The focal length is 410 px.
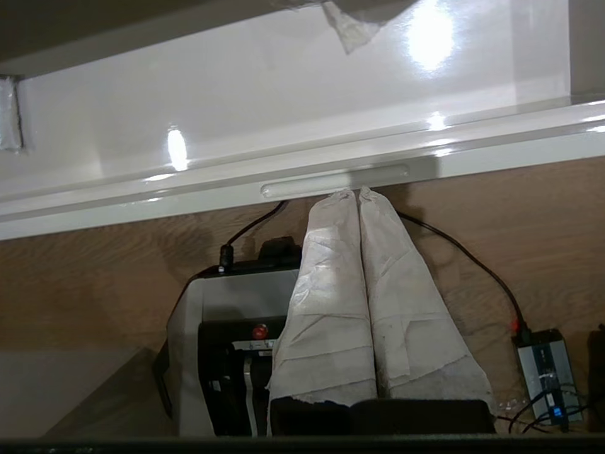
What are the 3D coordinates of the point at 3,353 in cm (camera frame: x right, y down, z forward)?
(-96.3, 40.8, 133.6)

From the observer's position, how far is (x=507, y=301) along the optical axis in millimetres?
886

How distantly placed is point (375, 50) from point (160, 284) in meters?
0.89

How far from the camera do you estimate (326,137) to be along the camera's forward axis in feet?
1.66

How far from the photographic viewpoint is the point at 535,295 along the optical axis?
86.6cm

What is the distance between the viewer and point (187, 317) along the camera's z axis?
817mm

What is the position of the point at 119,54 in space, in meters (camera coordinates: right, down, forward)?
(-0.241, -0.228, 0.543)

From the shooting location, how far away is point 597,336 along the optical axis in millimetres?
849

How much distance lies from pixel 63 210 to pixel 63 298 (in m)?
0.99

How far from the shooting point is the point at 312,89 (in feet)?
1.62

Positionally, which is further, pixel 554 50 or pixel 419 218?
pixel 419 218

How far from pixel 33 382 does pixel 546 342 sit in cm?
128.3

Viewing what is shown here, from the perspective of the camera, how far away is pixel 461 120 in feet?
1.50

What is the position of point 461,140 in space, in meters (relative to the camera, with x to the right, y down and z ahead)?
(0.122, -0.066, 0.303)

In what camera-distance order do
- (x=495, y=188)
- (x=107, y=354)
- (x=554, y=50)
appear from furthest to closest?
(x=107, y=354) → (x=495, y=188) → (x=554, y=50)

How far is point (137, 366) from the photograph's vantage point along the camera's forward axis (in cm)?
113.6

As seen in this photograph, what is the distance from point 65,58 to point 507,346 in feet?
3.32

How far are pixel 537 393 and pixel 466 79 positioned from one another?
0.76 m

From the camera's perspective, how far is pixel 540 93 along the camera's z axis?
0.43m

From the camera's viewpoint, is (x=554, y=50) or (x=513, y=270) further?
(x=513, y=270)

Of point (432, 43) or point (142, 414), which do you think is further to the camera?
point (142, 414)

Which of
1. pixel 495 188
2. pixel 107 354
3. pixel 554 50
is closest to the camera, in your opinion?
pixel 554 50

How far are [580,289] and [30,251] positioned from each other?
143.9 cm
